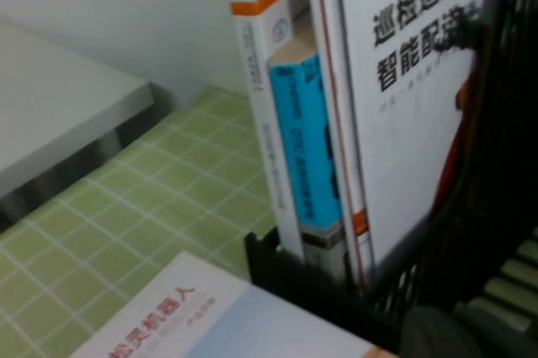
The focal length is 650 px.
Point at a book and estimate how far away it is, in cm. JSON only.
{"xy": [295, 68], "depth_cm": 33.4}
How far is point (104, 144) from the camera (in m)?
0.809
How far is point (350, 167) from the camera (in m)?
0.388
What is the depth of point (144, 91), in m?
0.811
